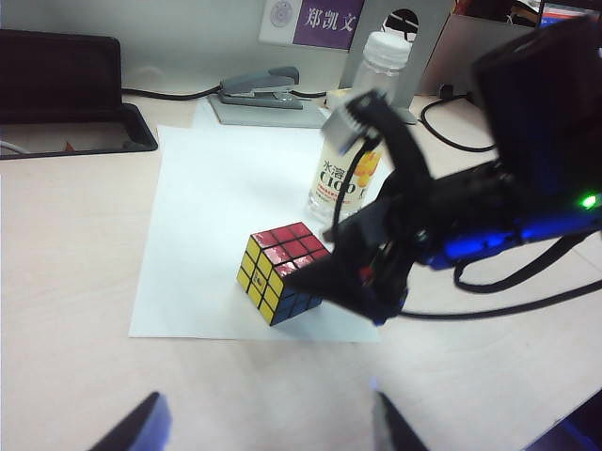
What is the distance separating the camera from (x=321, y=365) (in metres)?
0.350

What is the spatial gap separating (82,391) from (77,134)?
350mm

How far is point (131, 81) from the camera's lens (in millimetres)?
604

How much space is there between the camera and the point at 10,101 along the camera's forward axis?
0.499 m

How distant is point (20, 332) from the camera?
12.08 inches

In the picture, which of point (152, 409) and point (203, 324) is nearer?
point (152, 409)

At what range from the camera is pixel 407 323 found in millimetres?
410

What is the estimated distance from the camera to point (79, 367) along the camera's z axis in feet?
0.979

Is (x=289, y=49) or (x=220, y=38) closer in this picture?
(x=220, y=38)

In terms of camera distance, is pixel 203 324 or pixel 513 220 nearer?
pixel 513 220

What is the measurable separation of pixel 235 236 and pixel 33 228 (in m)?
0.179

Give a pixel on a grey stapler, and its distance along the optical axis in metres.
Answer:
[259,85], 0.653 metres

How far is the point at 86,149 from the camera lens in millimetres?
503

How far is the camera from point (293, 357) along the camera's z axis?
0.349m

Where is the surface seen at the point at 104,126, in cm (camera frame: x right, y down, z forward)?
(-26.2, -12.9, 55.1)

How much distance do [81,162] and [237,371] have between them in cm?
29.7

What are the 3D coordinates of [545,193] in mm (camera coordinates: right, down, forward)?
(129, -18, 234)

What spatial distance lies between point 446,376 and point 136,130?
458 millimetres
